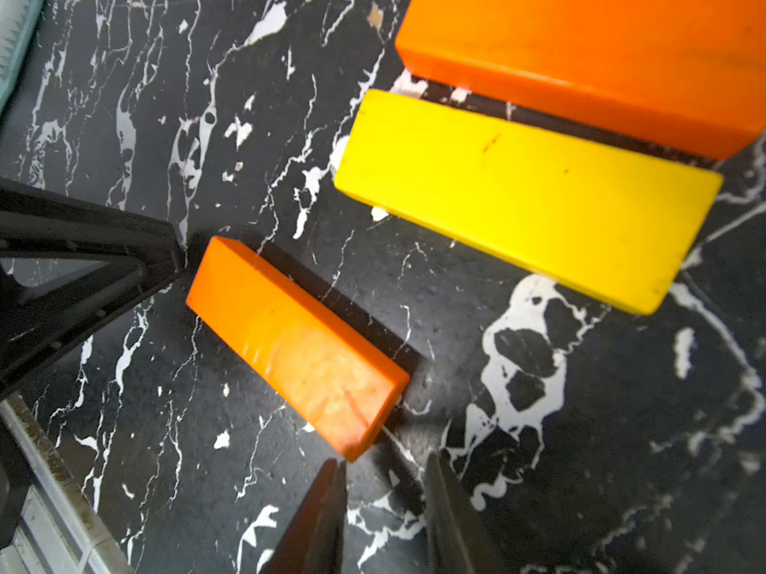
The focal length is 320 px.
**I need the distance from the fingertips to the yellow block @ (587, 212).**
3.3 inches

